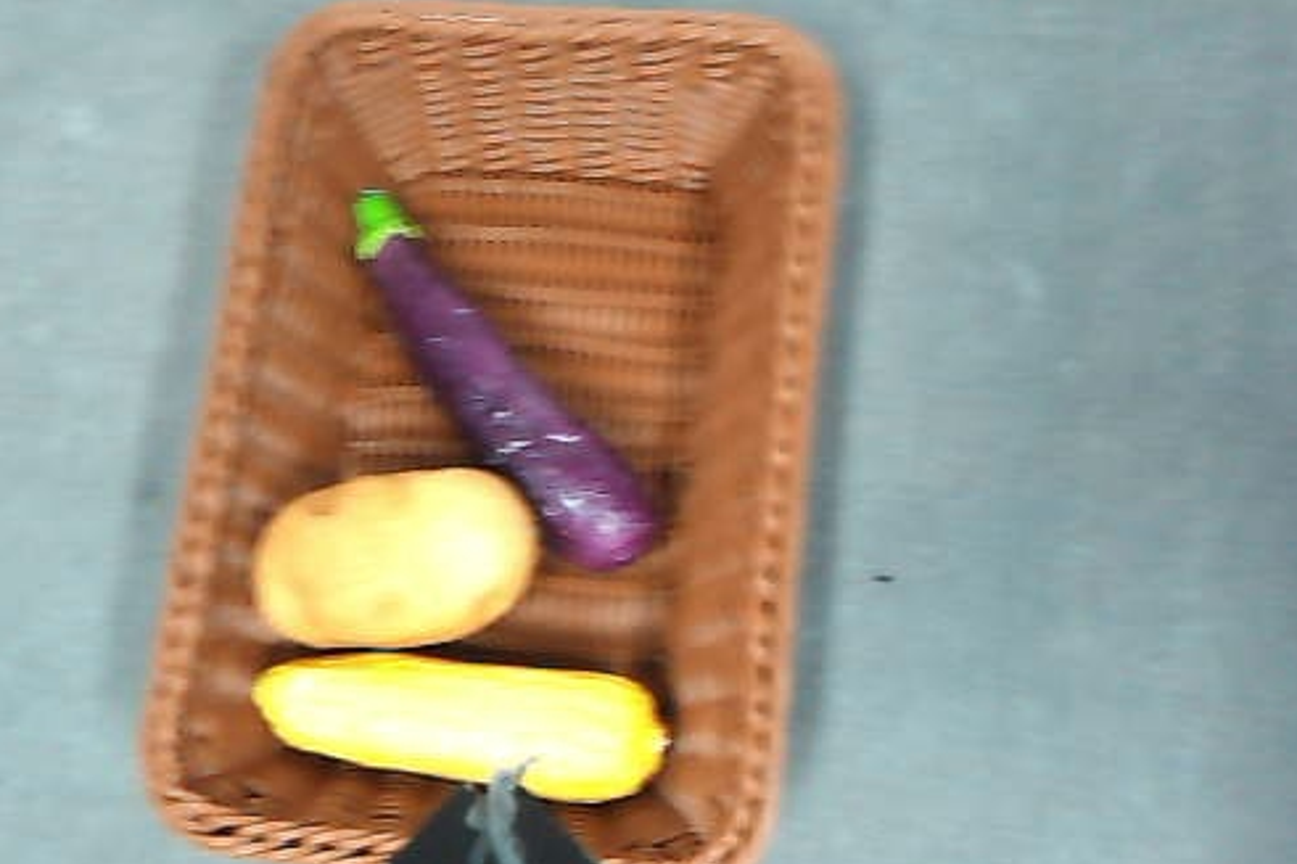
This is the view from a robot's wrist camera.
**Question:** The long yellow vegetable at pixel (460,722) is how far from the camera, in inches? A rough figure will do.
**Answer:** about 15in

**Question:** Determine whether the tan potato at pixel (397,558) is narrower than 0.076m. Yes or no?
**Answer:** yes

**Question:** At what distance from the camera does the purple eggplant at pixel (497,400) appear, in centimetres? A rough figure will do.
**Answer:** about 39cm

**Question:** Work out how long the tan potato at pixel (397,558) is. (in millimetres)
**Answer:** about 93mm

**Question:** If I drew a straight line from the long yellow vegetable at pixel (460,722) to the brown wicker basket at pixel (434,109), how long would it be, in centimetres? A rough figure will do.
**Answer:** about 23cm

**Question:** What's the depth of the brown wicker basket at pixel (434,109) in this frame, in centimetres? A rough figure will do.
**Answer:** about 44cm

